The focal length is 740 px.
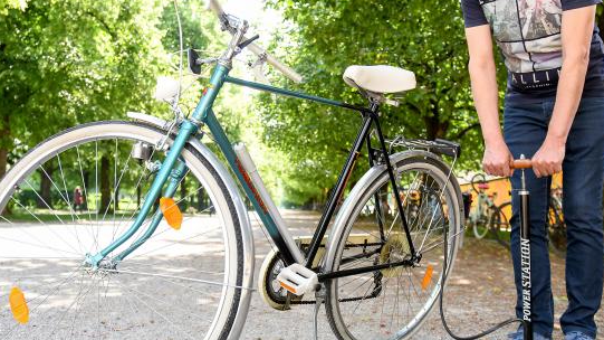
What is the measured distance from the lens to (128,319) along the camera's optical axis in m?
4.67

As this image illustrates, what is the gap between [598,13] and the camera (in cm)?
865

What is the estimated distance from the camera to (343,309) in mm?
3484

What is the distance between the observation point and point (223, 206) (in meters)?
2.66

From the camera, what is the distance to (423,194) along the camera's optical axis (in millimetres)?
3886

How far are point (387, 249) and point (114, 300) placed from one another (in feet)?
8.07

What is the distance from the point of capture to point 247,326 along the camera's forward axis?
14.8ft

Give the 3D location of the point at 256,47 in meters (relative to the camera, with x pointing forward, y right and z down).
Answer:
(3.02, -0.19, -0.50)

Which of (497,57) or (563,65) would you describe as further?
(497,57)

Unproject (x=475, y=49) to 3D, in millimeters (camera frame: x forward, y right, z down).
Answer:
(3272, 764, -530)

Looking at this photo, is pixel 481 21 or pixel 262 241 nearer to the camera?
pixel 481 21

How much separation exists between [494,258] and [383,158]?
7.32 m

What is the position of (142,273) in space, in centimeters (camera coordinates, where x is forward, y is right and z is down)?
(274, -59, 38)

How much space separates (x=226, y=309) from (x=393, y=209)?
4.40ft

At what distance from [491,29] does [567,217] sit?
0.90 meters

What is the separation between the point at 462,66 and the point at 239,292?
41.1 ft

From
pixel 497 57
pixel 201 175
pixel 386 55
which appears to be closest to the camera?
pixel 201 175

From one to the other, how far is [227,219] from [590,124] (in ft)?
5.41

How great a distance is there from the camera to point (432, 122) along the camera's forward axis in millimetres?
19894

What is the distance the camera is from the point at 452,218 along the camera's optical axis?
13.3 feet

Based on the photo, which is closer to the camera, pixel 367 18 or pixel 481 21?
pixel 481 21

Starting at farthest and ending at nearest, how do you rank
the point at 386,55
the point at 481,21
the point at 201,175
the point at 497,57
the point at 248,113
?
the point at 248,113, the point at 386,55, the point at 497,57, the point at 481,21, the point at 201,175

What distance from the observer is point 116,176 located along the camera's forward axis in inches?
118
